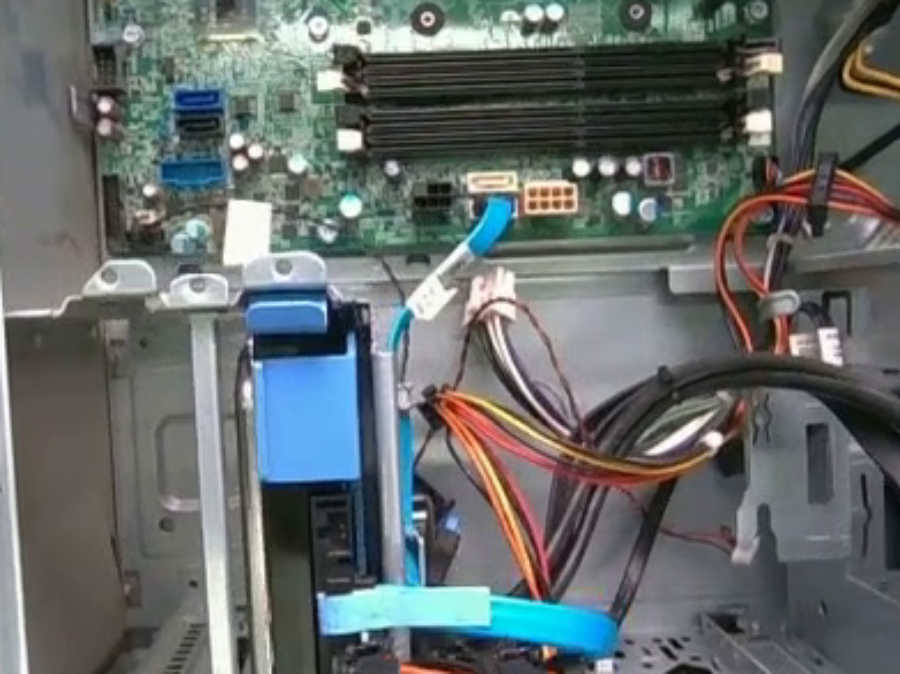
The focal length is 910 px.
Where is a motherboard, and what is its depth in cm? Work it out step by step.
Position in the image: (374, 19)
Endpoints: (93, 28), (774, 28)
Size in pixels = 774 - 93 = 681 px
Real size ≈ 24.7 cm
Depth = focal length · real size / size in pixels = 910 · 24.7 / 681 = 33.0 cm
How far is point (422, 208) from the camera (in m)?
0.32
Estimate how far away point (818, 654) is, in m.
0.32
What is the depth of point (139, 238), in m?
0.33
